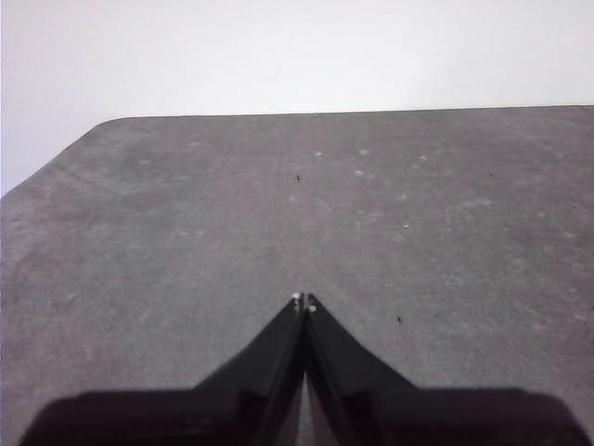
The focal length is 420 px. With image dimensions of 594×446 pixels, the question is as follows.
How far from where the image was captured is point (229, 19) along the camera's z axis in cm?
67.0

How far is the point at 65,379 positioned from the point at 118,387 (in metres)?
0.04

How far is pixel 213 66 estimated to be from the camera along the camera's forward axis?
0.71 metres

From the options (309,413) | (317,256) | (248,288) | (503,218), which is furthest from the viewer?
(503,218)

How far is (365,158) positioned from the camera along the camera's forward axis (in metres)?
0.57

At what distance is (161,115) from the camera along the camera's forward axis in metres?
0.75

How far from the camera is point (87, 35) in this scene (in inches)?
26.47

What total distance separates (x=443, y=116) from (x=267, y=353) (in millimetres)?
713

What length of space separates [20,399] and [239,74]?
585 millimetres

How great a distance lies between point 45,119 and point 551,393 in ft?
2.68

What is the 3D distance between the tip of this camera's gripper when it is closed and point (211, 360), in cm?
17.8

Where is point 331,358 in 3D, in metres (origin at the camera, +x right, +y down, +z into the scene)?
(0.006, 0.029, 0.090)

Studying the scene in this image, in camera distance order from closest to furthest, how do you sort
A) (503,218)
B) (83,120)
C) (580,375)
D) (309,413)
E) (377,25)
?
1. (309,413)
2. (580,375)
3. (503,218)
4. (377,25)
5. (83,120)

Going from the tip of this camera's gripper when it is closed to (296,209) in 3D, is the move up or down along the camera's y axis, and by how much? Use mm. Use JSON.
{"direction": "up", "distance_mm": 45}

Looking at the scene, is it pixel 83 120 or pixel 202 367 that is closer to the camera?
pixel 202 367

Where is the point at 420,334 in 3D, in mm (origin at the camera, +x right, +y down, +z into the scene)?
(82, 78, 295)

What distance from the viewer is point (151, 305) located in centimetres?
32.6

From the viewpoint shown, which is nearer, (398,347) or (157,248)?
(398,347)

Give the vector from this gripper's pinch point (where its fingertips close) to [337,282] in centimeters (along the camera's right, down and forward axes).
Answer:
(2.6, 1.8, 22.3)

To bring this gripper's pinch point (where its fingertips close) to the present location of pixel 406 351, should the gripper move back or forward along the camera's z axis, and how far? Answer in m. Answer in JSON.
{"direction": "forward", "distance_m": 0.159}

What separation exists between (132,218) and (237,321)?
20.0 cm

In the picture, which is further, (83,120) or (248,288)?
(83,120)

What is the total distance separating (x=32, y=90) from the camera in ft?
2.33

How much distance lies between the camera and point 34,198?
1.593 ft

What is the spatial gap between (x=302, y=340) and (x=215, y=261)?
270 millimetres

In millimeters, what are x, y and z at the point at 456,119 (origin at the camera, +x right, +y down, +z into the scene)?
(257, -176, 715)

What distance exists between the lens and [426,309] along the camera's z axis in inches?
12.46
